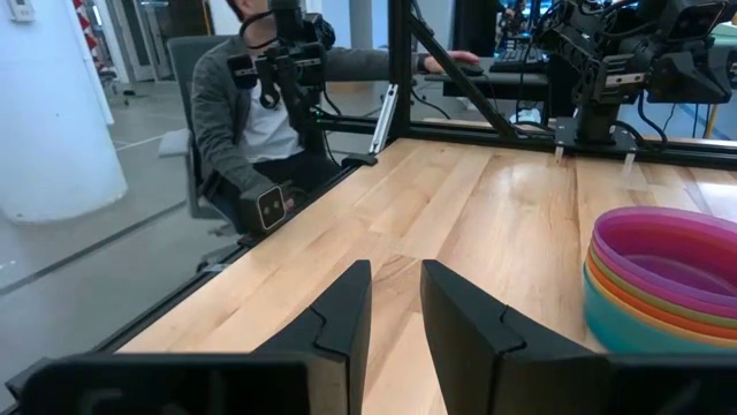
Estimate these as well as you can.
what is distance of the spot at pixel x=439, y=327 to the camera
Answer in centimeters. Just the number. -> 9.1
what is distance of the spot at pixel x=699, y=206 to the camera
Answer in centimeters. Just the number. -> 47.9
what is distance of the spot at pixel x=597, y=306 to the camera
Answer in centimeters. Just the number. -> 28.0
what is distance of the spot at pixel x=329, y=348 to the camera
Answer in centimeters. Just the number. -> 5.9
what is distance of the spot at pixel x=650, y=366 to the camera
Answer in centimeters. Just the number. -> 3.6
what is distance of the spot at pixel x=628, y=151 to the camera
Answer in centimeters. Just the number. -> 61.2
